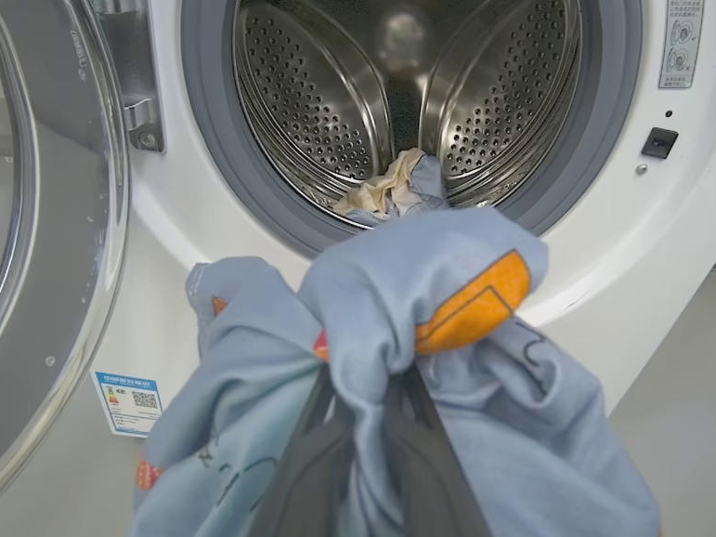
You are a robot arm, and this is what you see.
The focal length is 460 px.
> Can you tell me whether point x=613, y=301 or point x=588, y=59 is closer to the camera?
point x=588, y=59
> Length of the straight line joining point x=71, y=467 and point x=613, y=301, in millimeters? Number only.
633
> Say which is nearer to the lens: point x=594, y=316 or point x=697, y=517.
point x=594, y=316
> Range to point x=71, y=467, in millimeters? Number only.
548
> Along the viewing direction, how far away is point x=154, y=194, in millimeters? Number only.
385
> Between point x=588, y=59 and point x=594, y=316, how far is it, in millimeters? Number only.
224
